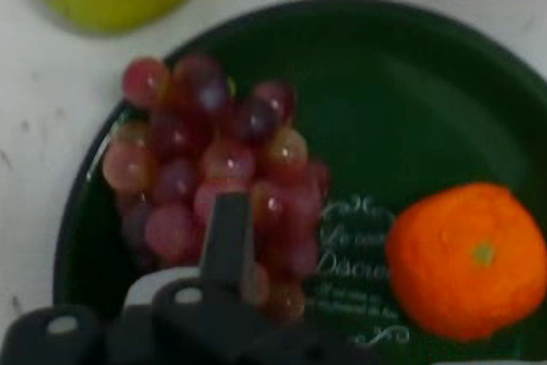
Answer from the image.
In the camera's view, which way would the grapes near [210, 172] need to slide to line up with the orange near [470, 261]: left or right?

right

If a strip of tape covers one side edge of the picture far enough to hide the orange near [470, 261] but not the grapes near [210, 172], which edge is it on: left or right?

right

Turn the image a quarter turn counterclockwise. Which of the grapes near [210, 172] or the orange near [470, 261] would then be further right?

the orange

